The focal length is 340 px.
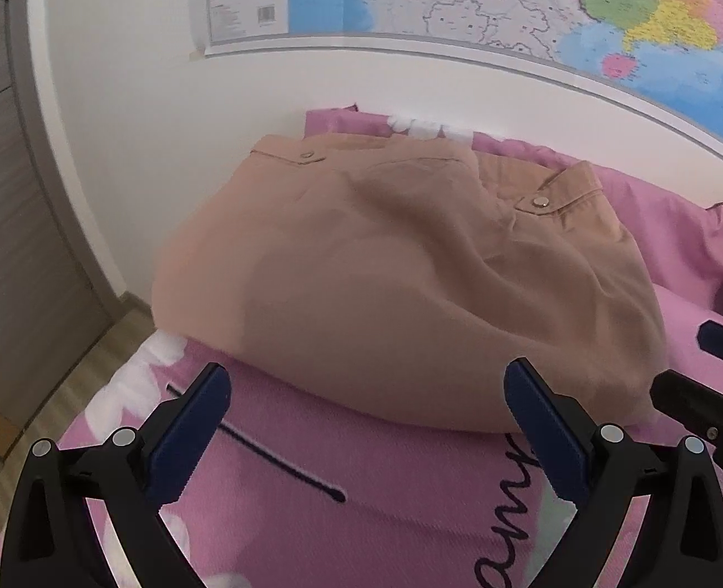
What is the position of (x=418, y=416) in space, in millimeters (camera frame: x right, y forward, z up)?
(27, 157, -60)

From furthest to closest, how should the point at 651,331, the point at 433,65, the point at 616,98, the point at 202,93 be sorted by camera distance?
the point at 202,93, the point at 433,65, the point at 616,98, the point at 651,331

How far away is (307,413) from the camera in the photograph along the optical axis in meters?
0.171

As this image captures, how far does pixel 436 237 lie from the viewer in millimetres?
195

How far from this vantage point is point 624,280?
0.591 ft

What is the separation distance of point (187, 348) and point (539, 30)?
0.375 m

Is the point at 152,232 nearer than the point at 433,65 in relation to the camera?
No

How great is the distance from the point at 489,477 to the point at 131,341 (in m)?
1.292

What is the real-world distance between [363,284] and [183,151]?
0.569 metres

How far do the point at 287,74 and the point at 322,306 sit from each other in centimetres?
35.3

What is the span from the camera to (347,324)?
0.167m

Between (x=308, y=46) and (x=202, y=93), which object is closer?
(x=308, y=46)

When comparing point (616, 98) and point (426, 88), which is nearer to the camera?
point (616, 98)

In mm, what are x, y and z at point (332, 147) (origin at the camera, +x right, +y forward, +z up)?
(-29, 316, 144)

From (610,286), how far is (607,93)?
0.188 metres

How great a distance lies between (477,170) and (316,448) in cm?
25.0

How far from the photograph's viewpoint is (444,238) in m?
0.193

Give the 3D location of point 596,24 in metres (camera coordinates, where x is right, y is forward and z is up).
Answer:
(0.204, 0.169, 0.227)

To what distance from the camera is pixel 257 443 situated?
0.157m

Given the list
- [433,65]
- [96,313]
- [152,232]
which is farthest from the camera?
[96,313]

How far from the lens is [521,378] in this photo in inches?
3.61

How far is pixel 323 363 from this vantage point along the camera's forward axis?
0.550 ft

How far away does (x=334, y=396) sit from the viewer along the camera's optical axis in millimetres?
169
